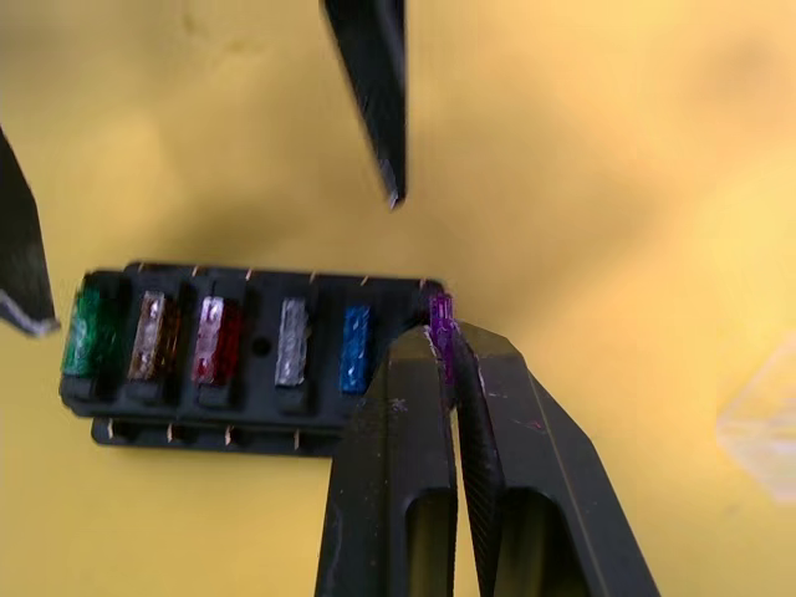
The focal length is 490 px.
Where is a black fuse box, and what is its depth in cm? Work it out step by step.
Position in the image: (244, 413)
Opposite edges: (244, 452), (254, 270)
Size in the image = sqrt((254 - 244)^2 + (452 - 270)^2) = 182 px
Actual size: about 5.0 cm
Distance from the camera = focal length * actual size / size in the image = 490 * 5.0 / 182 = 13.5 cm
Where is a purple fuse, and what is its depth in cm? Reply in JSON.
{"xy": [443, 323], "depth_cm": 10.3}
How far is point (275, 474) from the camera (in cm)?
13.8
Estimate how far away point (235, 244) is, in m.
0.15
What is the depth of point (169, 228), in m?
0.15
